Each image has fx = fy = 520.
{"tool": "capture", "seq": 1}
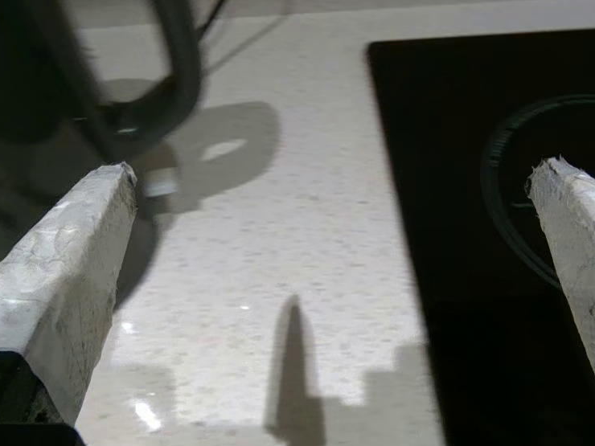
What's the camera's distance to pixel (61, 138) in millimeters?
229

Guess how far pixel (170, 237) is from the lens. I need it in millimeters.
373

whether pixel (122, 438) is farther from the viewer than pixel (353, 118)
no

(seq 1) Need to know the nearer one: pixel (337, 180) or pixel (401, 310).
pixel (401, 310)

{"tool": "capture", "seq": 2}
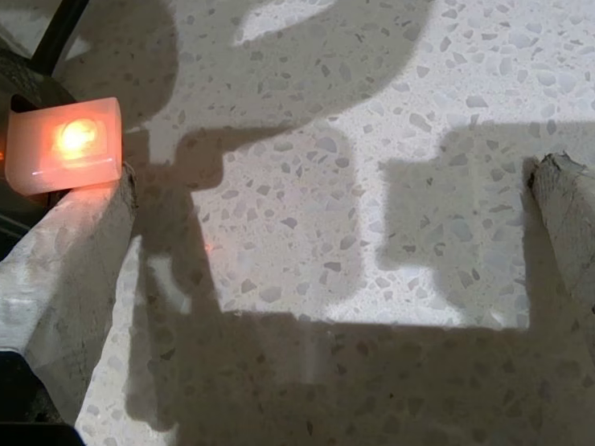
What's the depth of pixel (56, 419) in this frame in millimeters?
80

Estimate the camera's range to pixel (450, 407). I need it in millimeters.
118

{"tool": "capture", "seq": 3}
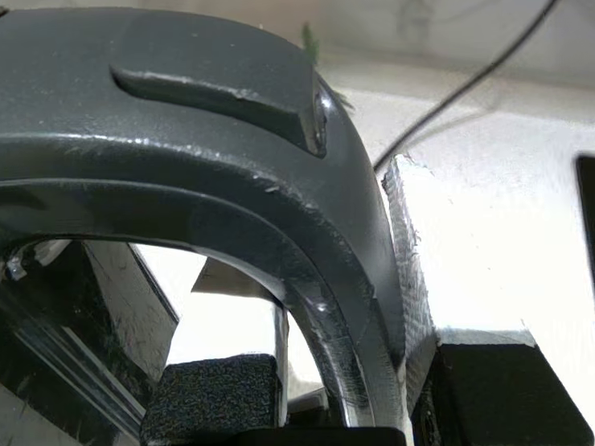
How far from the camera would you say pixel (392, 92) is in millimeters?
599

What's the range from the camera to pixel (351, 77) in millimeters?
594

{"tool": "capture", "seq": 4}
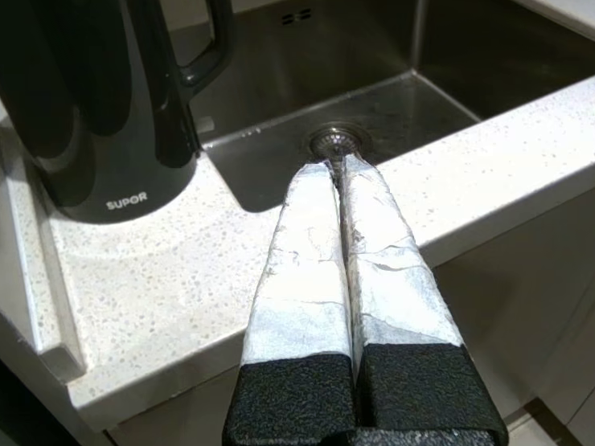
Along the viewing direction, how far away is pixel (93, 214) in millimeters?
414

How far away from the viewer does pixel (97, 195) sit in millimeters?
399

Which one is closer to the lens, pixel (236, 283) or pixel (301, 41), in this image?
pixel (236, 283)

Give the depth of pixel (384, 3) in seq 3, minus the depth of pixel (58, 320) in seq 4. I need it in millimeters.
211

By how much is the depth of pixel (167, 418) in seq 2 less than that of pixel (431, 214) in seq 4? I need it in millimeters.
320

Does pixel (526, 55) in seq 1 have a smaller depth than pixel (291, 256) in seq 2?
no

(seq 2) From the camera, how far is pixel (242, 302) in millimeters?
134

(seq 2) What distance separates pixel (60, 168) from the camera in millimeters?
103

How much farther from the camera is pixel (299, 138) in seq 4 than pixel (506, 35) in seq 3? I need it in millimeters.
335

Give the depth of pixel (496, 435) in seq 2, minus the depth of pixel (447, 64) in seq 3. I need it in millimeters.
-451

